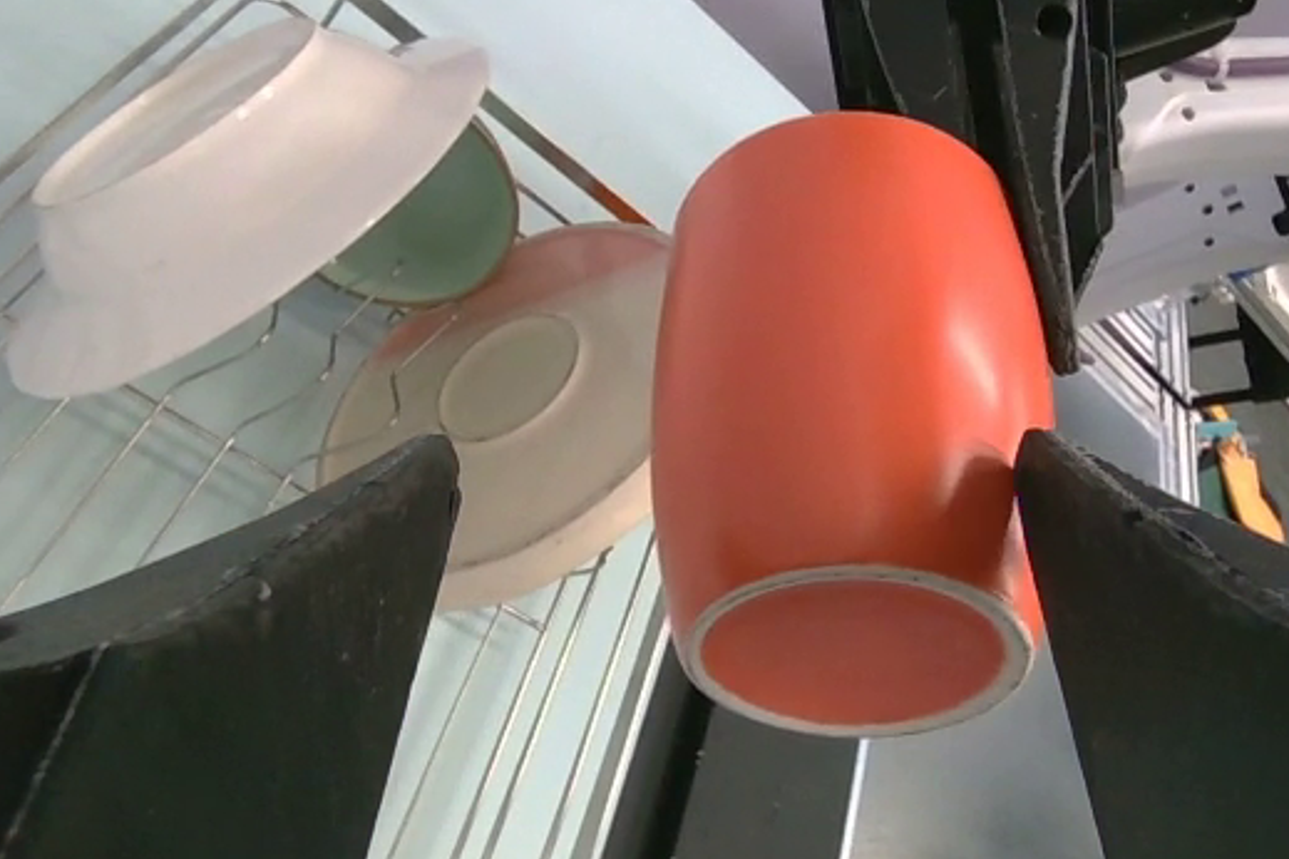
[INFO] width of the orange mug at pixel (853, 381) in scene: 70 mm
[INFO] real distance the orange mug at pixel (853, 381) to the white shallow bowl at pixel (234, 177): 254 mm
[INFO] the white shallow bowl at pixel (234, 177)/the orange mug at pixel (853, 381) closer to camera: the orange mug
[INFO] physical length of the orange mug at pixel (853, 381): 119 mm
